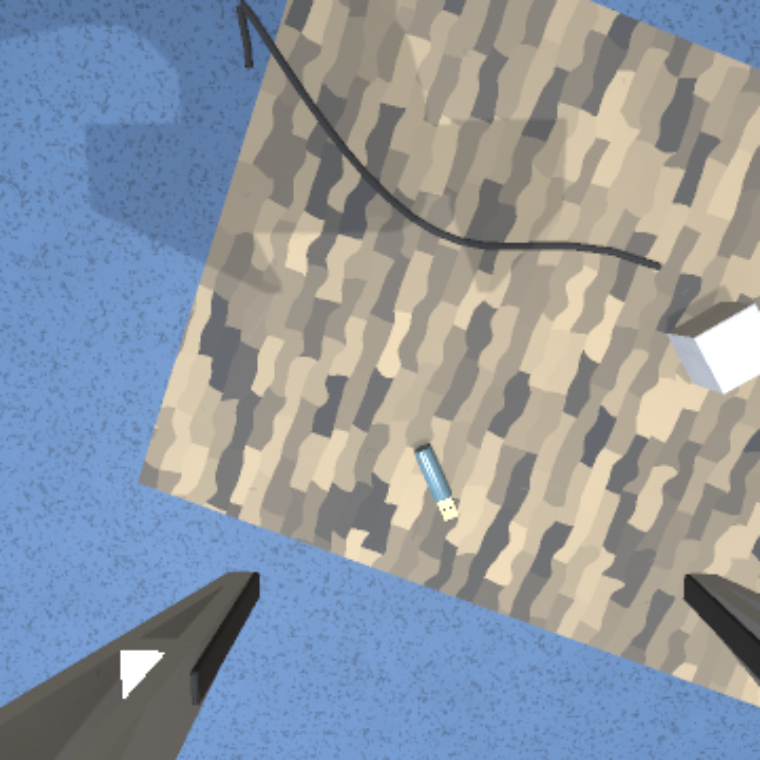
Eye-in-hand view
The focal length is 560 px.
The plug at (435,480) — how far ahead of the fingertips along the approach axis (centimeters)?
Along the gripper's pointing direction, the plug at (435,480) lies ahead of the fingertips by 18.8 cm.

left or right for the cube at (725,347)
Relative to the gripper, the cube at (725,347) is on the right.

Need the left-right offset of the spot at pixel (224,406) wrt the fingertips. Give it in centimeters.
Taken left-right from the claw, the spot at pixel (224,406) is located 11.4 cm to the left.

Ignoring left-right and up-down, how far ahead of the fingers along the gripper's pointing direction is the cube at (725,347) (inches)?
In the gripper's forward direction, the gap from the tips to the cube at (725,347) measures 6.5 in.

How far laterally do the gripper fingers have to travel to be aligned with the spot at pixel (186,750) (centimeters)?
The arm's lateral step to align the jaws with the spot at pixel (186,750) is 14.9 cm to the left.

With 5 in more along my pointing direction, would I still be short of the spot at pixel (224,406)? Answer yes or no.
Yes.

